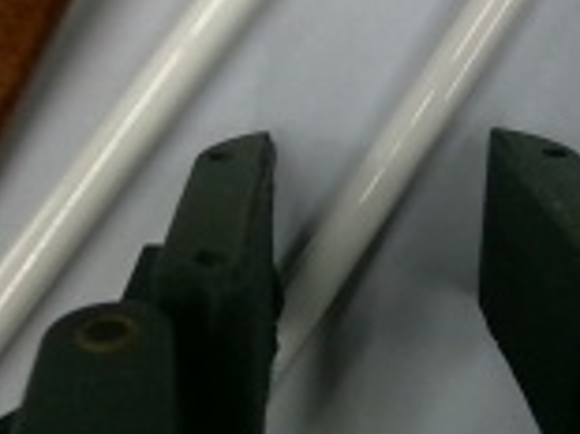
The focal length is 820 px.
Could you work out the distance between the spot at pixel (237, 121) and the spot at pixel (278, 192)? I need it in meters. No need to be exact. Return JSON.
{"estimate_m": 0.01}
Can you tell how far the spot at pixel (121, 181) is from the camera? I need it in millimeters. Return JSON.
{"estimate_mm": 114}
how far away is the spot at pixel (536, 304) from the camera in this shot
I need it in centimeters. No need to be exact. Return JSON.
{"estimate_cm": 8}
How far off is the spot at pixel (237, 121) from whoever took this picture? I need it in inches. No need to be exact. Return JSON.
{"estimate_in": 4}
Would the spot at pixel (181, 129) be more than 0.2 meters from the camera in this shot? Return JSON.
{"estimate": false}
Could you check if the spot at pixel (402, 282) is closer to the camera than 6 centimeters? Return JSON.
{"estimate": false}
